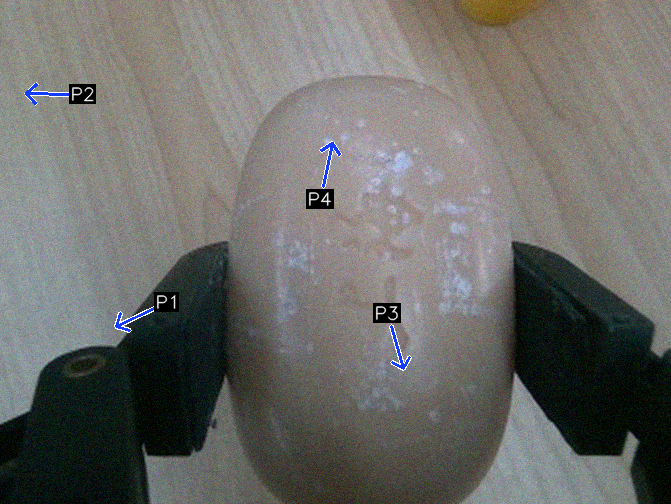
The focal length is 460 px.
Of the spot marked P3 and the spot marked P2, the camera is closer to the spot marked P3.
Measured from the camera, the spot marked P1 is 145 millimetres away.
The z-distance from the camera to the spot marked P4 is 78 millimetres.
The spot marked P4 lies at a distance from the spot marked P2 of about 144 millimetres.
